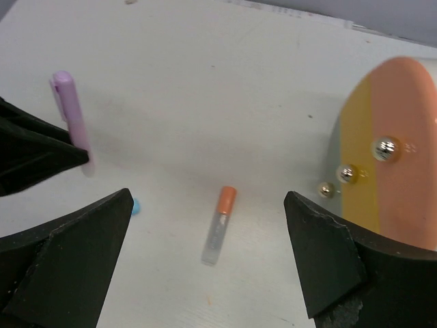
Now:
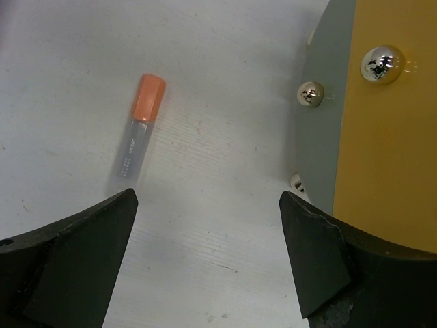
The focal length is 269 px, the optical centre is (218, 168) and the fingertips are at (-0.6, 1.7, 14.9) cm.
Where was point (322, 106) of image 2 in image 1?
[335, 197]
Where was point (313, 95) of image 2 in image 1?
[328, 191]
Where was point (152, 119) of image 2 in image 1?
[229, 212]
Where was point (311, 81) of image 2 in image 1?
[325, 182]
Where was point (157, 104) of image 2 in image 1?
[231, 203]
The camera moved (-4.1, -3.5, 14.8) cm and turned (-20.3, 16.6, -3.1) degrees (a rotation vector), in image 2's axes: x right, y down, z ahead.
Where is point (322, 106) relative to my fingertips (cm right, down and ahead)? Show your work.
Match in image 1: (335, 197)
Lens distortion: small
With the camera's turn undone = (335, 197) rotated by (20.3, -16.6, 3.1) degrees = (252, 105)
Shift in x = 252 − 322 = -70 px
Pixels from centre = 252 − 218 = 34 px
Depth = (focal length × move right − pixels from centre × move ahead) ÷ shift = (269 × (-4.1) − 34 × 14.8) ÷ (-70) = (-1102.9 − 503.2) ÷ (-70) = -1606.1 ÷ (-70) = 22.9 cm
Right of the camera = (x − centre x) × depth ÷ focal length = (322 − 218) × 22.9 ÷ 269 = 8.9 cm
Down from the camera = (y − centre y) × depth ÷ focal length = (106 − 168) × 22.9 ÷ 269 = -5.3 cm
Offset = (right, down, depth) − fingertips = (8.9, -5.3, 22.9) − (-0.6, 1.7, 14.9) = (9.5, -7.0, 8.0) cm
Between the fingers? no
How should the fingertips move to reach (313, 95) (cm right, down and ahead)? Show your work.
Match in image 1: (328, 191)
Lens distortion: small
With the camera's turn undone = (328, 191) rotated by (20.3, -16.6, 3.1) degrees = (247, 99)
Shift in x = 247 − 313 = -66 px
Pixels from centre = 247 − 218 = 29 px
Depth = (focal length × move right − pixels from centre × move ahead) ÷ shift = (269 × (-4.1) − 29 × 14.8) ÷ (-66) = (-1102.9 − 429.2) ÷ (-66) = -1532.1 ÷ (-66) = 23.2 cm
Right of the camera = (x − centre x) × depth ÷ focal length = (313 − 218) × 23.2 ÷ 269 = 8.2 cm
Down from the camera = (y − centre y) × depth ÷ focal length = (95 − 168) × 23.2 ÷ 269 = -6.3 cm
Offset = (right, down, depth) − fingertips = (8.2, -6.3, 23.2) − (-0.6, 1.7, 14.9) = (8.8, -8.0, 8.3) cm
Between the fingers? no
